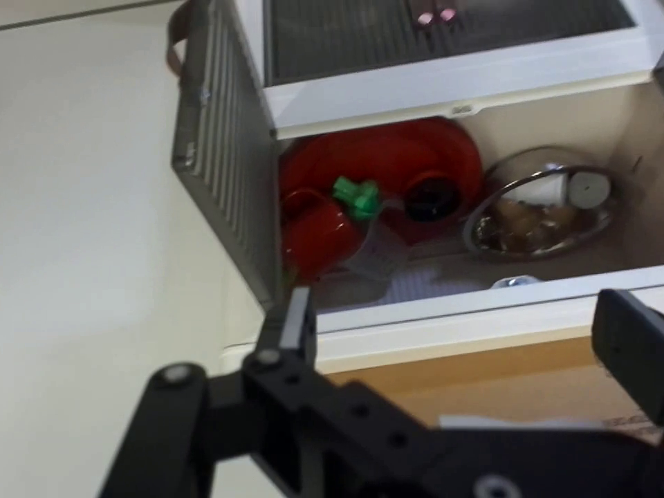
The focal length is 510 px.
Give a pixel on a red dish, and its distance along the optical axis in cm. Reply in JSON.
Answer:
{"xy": [357, 152], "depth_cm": 57.8}

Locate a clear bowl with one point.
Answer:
(537, 238)

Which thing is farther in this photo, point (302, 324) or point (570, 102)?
point (570, 102)

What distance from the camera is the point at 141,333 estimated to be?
68.6cm

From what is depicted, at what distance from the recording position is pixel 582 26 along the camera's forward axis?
0.52 meters

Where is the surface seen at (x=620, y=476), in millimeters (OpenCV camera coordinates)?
(49, 38, 83)

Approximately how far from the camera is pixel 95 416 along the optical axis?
2.070 ft

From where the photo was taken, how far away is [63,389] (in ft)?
2.19

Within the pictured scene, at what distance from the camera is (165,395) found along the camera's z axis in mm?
103

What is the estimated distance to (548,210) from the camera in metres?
0.61

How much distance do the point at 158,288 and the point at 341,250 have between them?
0.916 feet

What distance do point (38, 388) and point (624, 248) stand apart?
786 mm

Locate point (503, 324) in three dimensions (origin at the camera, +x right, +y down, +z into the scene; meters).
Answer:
(0.128, 0.056, 0.372)

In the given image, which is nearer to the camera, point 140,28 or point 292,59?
point 292,59

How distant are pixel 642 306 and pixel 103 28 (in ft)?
4.16

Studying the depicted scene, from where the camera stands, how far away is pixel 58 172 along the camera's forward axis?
0.90 metres

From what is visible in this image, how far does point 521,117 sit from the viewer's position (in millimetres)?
565

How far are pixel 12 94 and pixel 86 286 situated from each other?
22.21 inches

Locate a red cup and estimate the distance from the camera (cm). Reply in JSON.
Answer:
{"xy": [322, 238], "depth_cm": 60.5}

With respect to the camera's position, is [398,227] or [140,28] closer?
[398,227]
